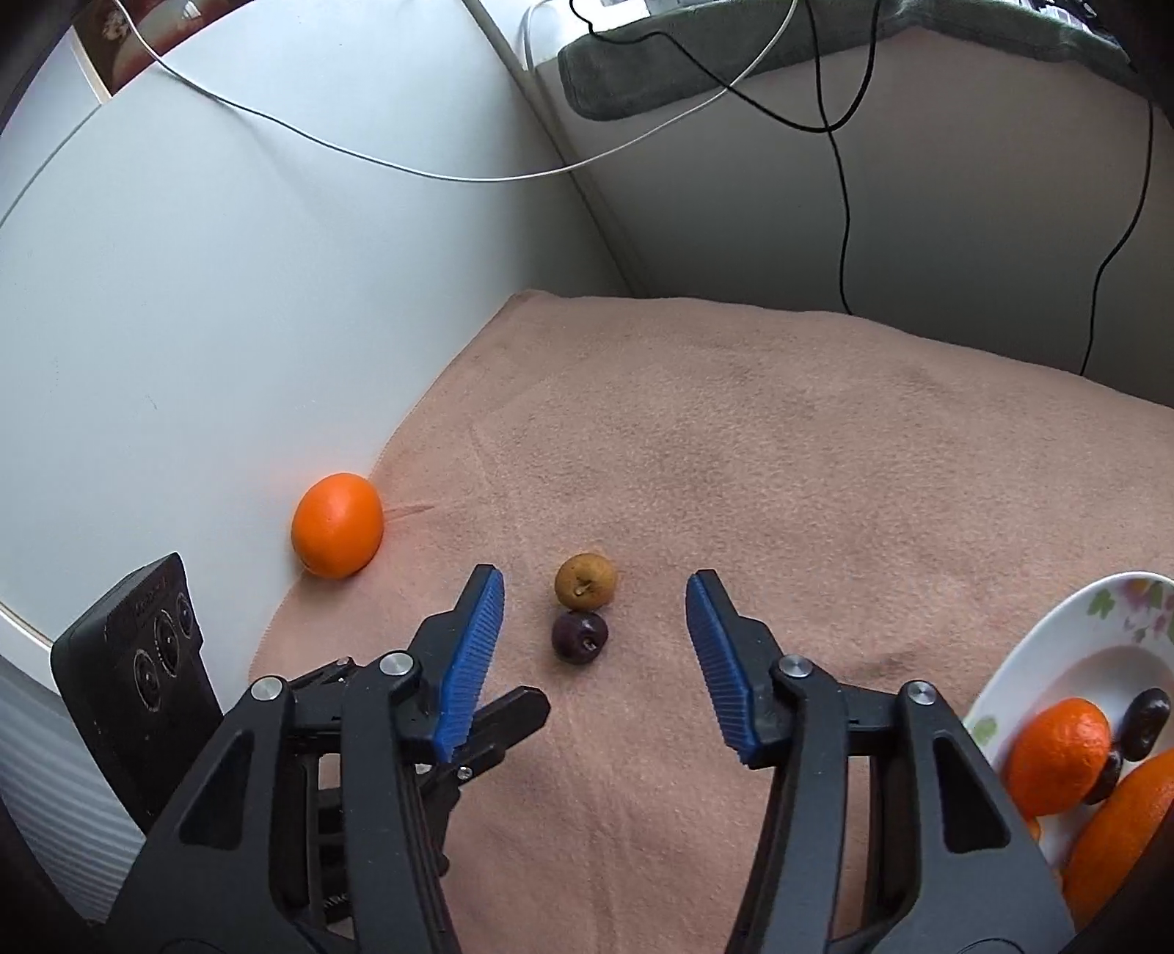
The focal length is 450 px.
Question: After a quarter turn clockwise, is the brown fruit at (585, 581) below or above the orange at (336, 531)?
Answer: below

Question: Which would be less likely to stick out past the edges of a small coaster if placed on it, the brown fruit at (585, 581) or the orange at (336, 531)?
Answer: the brown fruit

Question: Which item needs a wide doorway for the arm to carry it through, the orange at (336, 531) or the brown fruit at (585, 581)?
Answer: the orange

Question: If a tracker's offset is estimated x minus true x (rightward positive), and it put the estimate on the brown fruit at (585, 581) when the truth was the orange at (336, 531), is the offset negative or positive?
Answer: positive

